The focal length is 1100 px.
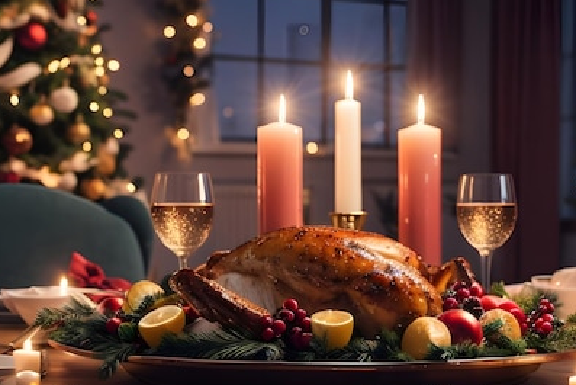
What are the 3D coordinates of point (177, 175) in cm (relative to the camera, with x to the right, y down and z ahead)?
(-14, -2, 141)

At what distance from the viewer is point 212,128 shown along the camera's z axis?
6.24m

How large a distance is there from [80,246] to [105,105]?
2641 mm

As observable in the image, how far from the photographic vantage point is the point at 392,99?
6863mm

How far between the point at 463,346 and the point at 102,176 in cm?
426

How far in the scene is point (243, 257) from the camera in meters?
1.06

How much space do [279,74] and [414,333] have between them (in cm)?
574

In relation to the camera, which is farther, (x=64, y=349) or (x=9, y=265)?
(x=9, y=265)

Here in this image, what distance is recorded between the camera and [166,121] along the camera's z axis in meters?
6.11

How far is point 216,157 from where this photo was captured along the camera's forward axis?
624cm

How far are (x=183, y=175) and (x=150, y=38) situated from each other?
4800 mm

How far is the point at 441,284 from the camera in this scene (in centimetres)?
118

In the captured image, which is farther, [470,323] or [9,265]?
[9,265]

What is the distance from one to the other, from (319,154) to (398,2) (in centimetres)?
116

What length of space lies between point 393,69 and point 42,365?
19.4 ft

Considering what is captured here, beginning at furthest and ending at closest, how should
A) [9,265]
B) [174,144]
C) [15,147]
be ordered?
[174,144]
[15,147]
[9,265]

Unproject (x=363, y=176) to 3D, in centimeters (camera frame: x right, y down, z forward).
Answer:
(45, -10, 656)

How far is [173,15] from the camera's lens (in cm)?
603

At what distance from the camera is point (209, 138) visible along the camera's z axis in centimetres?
624

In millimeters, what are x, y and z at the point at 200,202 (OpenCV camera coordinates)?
(-111, 13, 1406)

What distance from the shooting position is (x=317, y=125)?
22.0 ft

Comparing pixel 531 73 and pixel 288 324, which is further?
pixel 531 73

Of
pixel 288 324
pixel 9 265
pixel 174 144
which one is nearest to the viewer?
pixel 288 324
